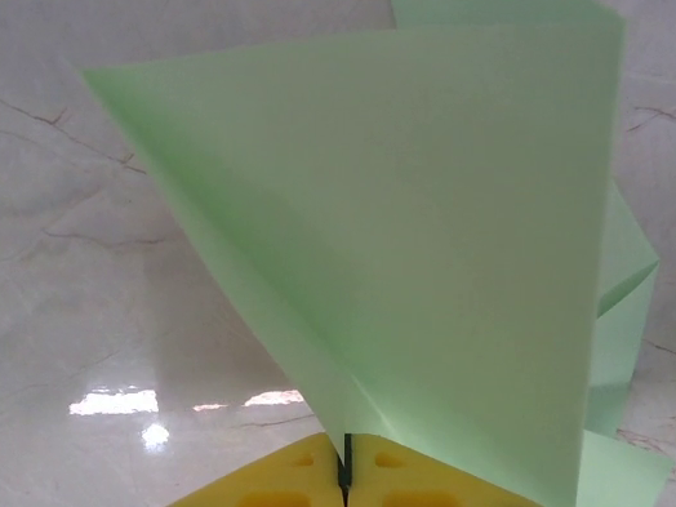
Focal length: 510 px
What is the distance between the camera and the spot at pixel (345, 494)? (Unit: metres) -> 0.067
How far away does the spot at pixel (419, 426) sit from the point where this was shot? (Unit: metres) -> 0.128
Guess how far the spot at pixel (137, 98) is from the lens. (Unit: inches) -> 4.0
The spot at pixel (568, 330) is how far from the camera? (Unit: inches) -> 5.0
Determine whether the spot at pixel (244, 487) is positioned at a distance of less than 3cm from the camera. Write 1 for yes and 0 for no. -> 0
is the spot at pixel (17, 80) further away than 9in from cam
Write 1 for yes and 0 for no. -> 0
